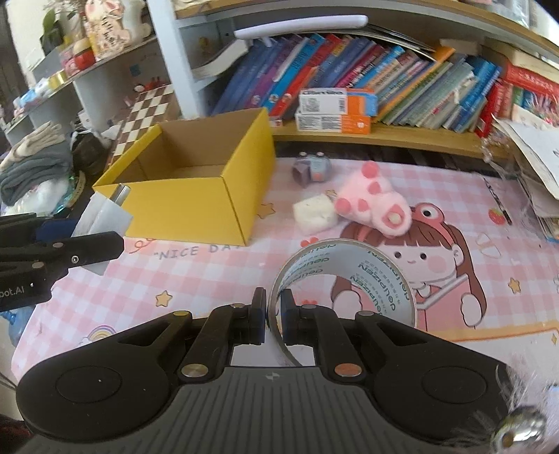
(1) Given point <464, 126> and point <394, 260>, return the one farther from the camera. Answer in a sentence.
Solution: Point <464, 126> is deeper.
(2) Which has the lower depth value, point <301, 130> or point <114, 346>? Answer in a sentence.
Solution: The closer one is point <114, 346>.
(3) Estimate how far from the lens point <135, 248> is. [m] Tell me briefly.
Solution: 0.398 meters, roughly.
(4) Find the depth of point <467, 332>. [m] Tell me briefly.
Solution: Around 0.221 meters.
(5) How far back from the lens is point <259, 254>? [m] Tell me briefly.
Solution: Somewhere near 0.351 meters.
